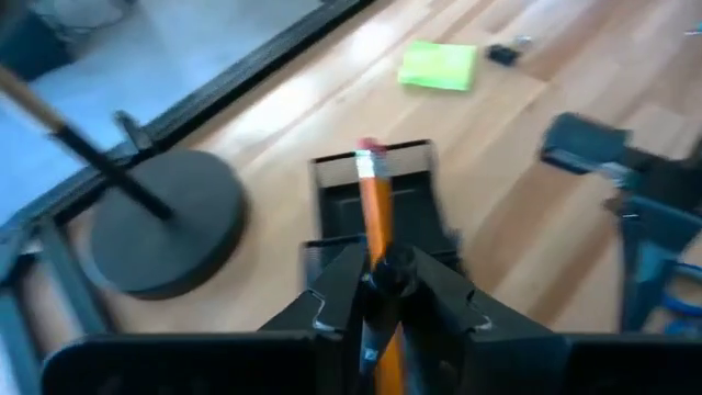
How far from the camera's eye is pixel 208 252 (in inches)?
11.91

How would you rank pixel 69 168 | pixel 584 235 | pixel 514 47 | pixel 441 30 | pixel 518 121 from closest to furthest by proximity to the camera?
pixel 584 235 → pixel 518 121 → pixel 514 47 → pixel 441 30 → pixel 69 168

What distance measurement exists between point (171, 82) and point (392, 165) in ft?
6.82

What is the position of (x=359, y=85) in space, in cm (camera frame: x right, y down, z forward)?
(0.7, -13.8, 42.6)

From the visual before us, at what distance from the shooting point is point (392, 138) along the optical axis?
1.231ft

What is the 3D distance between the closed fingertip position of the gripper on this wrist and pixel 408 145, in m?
0.21

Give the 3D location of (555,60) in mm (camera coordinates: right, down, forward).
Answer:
(231, -159, 402)

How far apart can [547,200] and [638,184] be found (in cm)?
16.0

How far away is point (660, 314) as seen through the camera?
253mm

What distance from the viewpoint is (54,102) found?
2.05 meters

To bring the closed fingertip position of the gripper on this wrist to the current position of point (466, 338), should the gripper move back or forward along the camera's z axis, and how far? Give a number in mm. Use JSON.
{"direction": "back", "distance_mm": 50}

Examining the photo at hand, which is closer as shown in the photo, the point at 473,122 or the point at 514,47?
the point at 473,122

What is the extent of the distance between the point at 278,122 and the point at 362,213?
0.17 m

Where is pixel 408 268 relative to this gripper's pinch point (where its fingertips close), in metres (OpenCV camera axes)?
(0.003, -0.003, -0.024)

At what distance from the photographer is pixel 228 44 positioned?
212.3cm

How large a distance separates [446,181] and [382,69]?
0.18 m

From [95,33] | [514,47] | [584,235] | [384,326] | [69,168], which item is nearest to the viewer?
[384,326]

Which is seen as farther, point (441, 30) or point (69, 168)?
point (69, 168)

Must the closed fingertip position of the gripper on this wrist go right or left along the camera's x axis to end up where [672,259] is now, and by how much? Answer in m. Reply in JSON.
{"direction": "right", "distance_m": 0.137}

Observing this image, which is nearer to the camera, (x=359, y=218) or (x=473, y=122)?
(x=359, y=218)

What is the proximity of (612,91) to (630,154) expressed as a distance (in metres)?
0.26

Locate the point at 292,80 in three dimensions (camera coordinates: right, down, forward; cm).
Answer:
(-7.7, -15.1, 44.8)

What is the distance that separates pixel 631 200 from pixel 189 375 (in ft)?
0.63

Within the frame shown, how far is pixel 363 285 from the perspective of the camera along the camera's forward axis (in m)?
0.08

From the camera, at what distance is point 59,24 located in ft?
7.53

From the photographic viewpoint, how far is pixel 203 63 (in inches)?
80.94

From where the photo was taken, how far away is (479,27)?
452 mm
